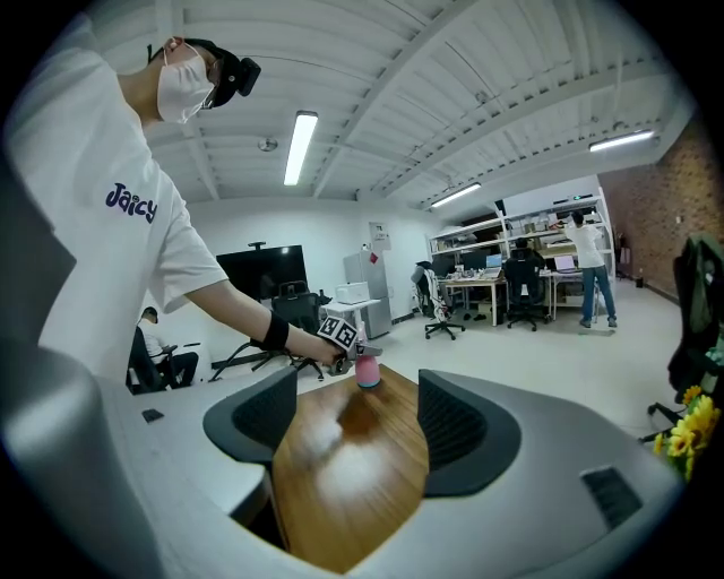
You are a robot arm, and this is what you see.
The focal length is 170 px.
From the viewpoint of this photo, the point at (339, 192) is 3.18 meters away.
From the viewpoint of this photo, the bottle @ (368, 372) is 0.51 meters away.
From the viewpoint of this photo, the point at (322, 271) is 2.90 meters away.
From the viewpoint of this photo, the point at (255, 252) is 2.09 meters away.
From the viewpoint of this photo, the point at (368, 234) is 3.24 meters away.
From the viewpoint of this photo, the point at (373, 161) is 2.33 meters away.
